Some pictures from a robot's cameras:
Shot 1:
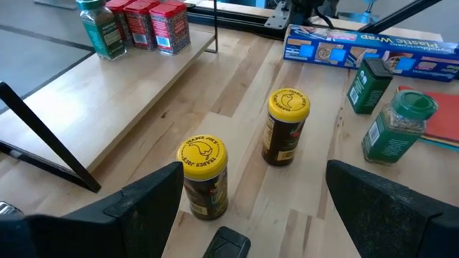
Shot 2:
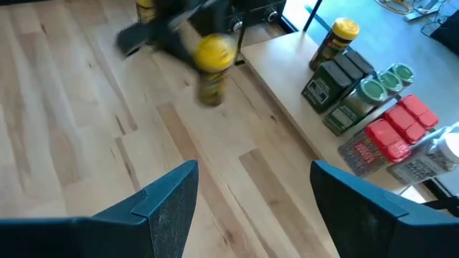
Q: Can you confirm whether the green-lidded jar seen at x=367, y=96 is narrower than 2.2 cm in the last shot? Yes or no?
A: No.
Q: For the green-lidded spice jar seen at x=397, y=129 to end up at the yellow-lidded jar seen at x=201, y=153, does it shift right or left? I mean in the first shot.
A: Left.
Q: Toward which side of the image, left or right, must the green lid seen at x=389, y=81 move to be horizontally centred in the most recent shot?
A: Left.
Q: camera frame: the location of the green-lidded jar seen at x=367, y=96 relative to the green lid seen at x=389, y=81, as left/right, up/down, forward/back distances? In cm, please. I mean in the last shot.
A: Left by 4.7 cm; down by 2.7 cm; back by 1.9 cm.
